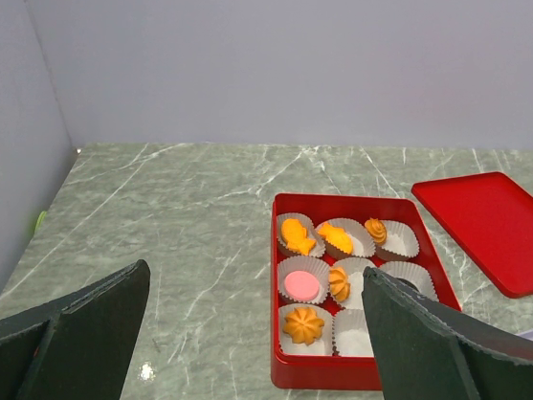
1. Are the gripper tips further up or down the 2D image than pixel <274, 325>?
up
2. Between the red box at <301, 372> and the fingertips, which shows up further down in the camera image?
the red box at <301, 372>
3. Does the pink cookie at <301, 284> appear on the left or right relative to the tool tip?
right
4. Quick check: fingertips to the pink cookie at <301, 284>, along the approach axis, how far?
167 mm
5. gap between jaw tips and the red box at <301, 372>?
245 mm
